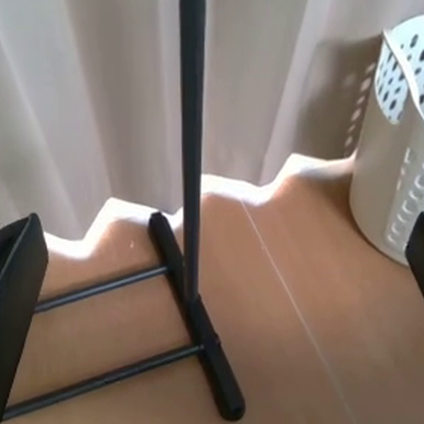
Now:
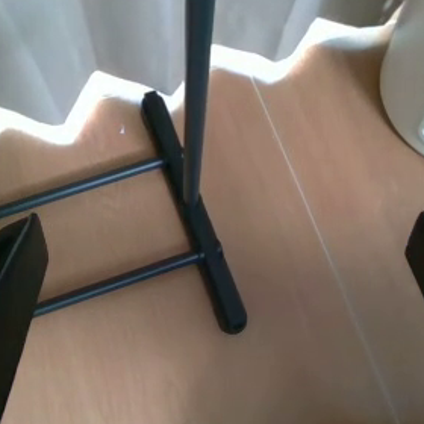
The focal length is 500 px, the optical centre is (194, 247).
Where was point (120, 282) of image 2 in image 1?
[128, 372]
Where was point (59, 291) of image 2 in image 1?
[72, 381]
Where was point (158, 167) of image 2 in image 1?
[162, 273]
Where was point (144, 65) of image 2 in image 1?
[151, 190]
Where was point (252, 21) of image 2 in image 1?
[238, 155]
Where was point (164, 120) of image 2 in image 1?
[167, 234]
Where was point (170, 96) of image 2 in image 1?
[172, 215]
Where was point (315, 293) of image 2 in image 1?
[307, 380]
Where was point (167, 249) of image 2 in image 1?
[170, 342]
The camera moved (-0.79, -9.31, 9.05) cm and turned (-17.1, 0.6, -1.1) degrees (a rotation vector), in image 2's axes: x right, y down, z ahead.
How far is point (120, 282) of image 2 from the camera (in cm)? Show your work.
Match in image 1: (128, 372)
Lens distortion: small
Corrected for the turn = (128, 372) rotated by (17.1, -0.6, 1.1) degrees = (124, 219)
Shift in y = 219 - 282 = -63 px
Pixels from centre = 219 - 247 = -28 px
Depth = (focal length × move down - pixels from centre × move ahead) / shift = (500 × (-9.31) - (-28) × 9.05) / (-63) = (-4655 - (-253.4)) / (-63) = -4401.6 / (-63) = 69.9 cm
